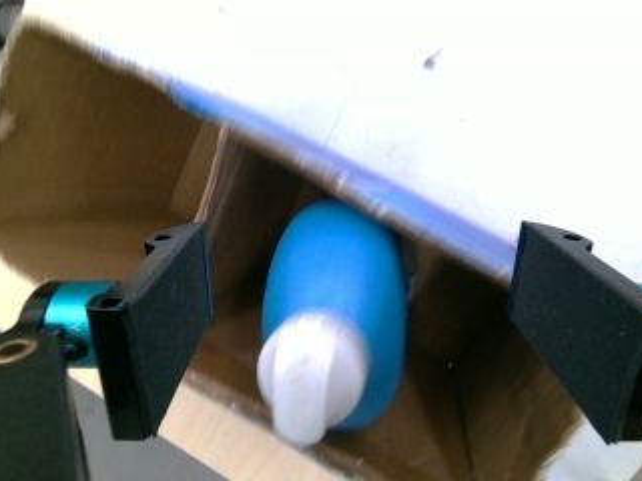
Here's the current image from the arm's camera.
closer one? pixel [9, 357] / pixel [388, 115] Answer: Pixel [9, 357].
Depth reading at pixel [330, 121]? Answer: 0.308 metres.
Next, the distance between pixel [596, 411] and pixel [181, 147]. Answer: 0.304 metres.
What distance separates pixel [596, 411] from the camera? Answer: 0.075 metres.
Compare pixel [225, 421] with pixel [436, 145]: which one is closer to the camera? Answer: Pixel [436, 145].
